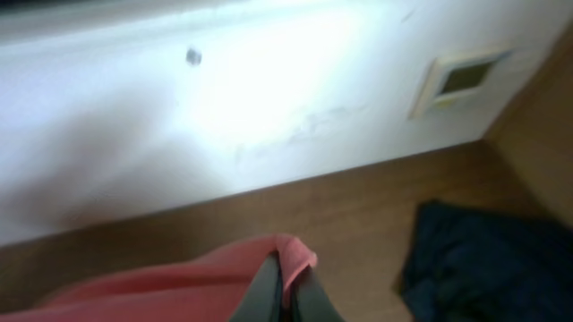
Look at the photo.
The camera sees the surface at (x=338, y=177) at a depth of 62.8 cm.
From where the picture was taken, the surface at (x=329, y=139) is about 54.5 cm away.
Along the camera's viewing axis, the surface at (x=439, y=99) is 51.6 cm out.
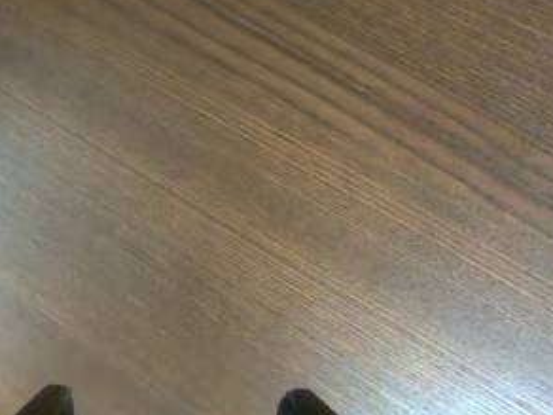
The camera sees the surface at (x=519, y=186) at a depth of 28.1 cm.
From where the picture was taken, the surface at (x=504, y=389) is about 30.0 cm away.
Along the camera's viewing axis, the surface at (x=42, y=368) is 35.1 cm out.
